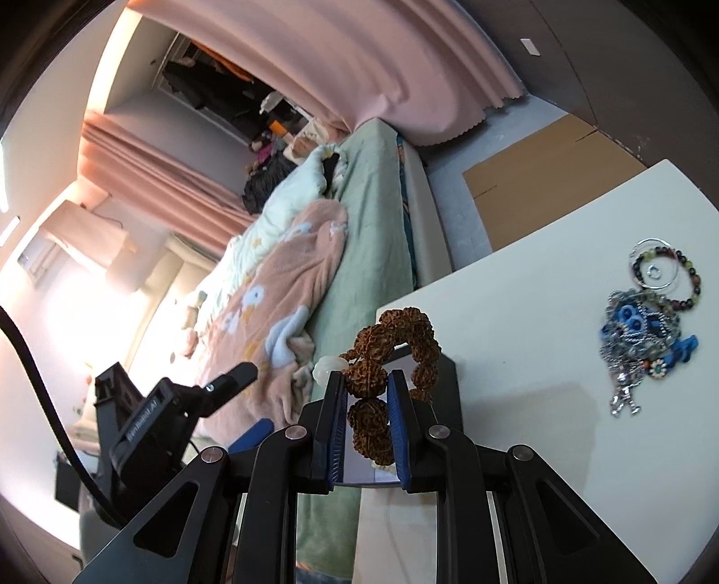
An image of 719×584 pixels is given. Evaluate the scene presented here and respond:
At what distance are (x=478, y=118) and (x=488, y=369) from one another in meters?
1.46

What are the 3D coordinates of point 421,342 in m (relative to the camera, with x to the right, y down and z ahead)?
(0.027, 0.016, 0.129)

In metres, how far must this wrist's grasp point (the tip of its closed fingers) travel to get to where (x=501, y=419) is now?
0.13

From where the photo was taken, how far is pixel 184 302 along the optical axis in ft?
4.47

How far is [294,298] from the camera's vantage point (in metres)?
0.50

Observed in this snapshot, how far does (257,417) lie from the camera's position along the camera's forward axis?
0.38m

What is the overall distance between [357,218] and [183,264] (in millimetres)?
2114

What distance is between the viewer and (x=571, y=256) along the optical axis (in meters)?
0.20

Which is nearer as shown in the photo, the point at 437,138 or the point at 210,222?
the point at 437,138

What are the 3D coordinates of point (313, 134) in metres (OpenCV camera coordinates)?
(-0.300, -1.043, 1.399)

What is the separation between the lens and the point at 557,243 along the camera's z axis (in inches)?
8.40

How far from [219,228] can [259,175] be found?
1.713 feet

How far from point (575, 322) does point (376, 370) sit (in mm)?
175

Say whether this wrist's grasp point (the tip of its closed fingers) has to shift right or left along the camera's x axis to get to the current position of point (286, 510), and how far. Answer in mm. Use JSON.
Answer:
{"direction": "left", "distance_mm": 18}

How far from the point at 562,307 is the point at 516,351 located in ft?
0.18

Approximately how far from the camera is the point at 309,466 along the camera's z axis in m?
0.07

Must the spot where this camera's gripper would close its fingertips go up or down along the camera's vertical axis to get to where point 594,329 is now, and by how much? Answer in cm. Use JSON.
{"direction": "up", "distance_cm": 2.1}

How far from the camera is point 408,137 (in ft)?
3.94

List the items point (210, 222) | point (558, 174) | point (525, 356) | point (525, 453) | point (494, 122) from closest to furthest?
point (525, 453), point (525, 356), point (558, 174), point (494, 122), point (210, 222)

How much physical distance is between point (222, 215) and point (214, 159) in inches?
21.15

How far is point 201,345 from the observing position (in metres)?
1.16

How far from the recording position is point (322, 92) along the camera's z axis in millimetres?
1069

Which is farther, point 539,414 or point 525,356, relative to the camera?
point 525,356

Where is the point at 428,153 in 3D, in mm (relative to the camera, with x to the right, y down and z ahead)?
(370, -892, 1378)

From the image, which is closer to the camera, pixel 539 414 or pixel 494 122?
pixel 539 414

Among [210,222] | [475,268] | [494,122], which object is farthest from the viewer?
[210,222]

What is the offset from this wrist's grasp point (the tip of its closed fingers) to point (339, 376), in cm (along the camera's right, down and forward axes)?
(-1.1, -0.9, -2.0)
